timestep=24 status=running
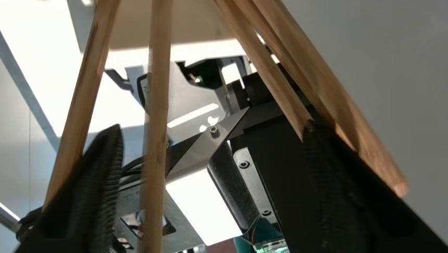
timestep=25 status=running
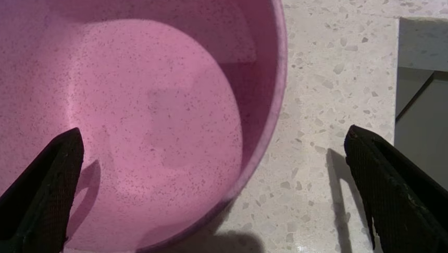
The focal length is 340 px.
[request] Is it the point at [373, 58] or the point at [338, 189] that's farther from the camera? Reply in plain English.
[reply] The point at [373, 58] lies farther out.
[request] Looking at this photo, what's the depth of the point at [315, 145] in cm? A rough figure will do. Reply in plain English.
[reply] 16 centimetres or so.
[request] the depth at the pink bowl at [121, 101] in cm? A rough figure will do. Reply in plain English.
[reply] About 17 centimetres from the camera.
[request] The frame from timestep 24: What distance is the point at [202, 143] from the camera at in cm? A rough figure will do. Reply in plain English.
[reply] Somewhere near 37 centimetres.
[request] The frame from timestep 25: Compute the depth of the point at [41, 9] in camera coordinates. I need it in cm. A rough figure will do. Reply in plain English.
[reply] 15 centimetres, roughly.
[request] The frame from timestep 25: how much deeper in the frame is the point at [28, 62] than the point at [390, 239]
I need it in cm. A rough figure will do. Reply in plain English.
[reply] That's about 6 centimetres.
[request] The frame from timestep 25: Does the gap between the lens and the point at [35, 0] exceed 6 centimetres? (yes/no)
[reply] yes
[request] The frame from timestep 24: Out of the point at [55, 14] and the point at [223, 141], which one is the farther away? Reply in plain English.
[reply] The point at [55, 14] sits farther back.
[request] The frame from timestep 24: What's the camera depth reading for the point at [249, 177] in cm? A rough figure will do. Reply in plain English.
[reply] Roughly 37 centimetres from the viewpoint.
